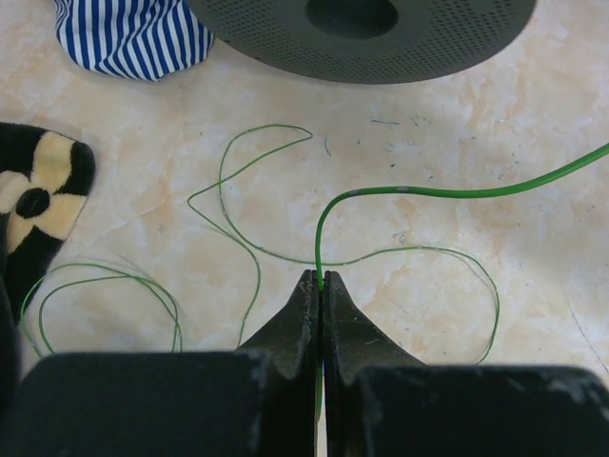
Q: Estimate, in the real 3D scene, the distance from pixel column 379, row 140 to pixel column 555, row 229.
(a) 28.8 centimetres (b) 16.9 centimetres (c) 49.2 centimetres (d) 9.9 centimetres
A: b
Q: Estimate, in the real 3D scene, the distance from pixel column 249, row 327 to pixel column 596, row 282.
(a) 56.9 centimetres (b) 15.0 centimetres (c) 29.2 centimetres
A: c
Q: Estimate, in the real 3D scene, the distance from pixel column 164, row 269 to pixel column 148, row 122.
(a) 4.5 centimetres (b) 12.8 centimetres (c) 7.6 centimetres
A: b
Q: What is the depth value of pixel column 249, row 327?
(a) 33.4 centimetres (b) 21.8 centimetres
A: a
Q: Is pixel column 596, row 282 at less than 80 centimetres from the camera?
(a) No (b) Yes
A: b
